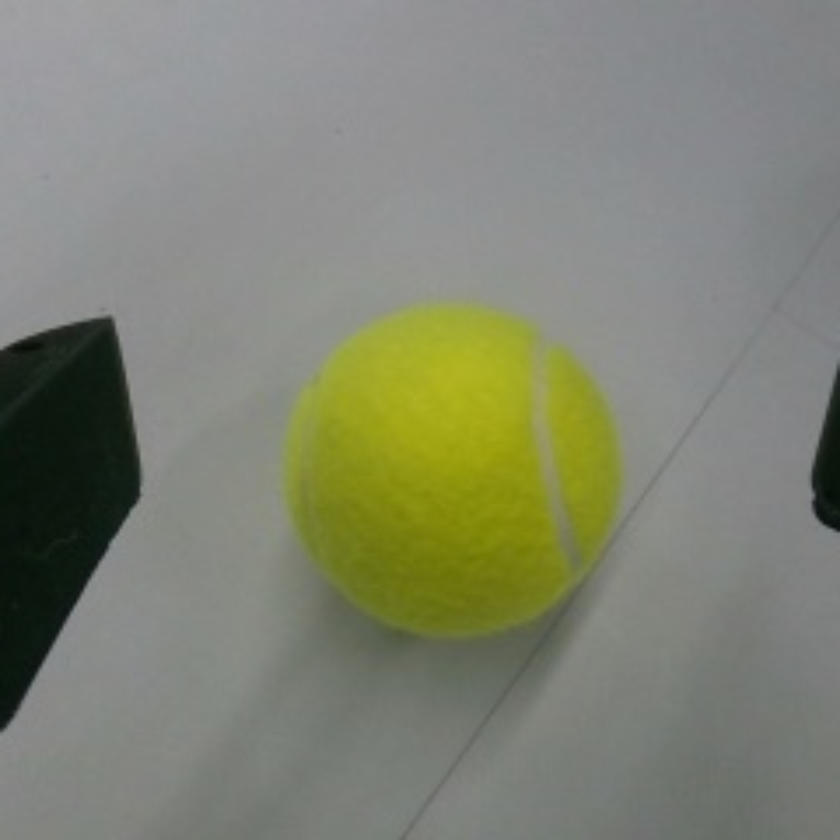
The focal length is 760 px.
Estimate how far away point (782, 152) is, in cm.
25.1
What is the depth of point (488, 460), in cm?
12.5
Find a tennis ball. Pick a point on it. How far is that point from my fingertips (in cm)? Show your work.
Where the fingertips would meet: at (460, 387), depth ≈ 10.8 cm
Tennis ball: at (449, 463), depth ≈ 12.5 cm
Forward = object depth - fingertip depth = 12.5 - 10.8 = 1.7 cm
Right of the fingertips ≈ -0.1 cm
Down from the fingertips ≈ 1.2 cm
Distance = √(forward² + right² + down²) = √(1.7² + (-0.1)² + 1.2²) = 2.1 cm
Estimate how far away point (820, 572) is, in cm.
18.9
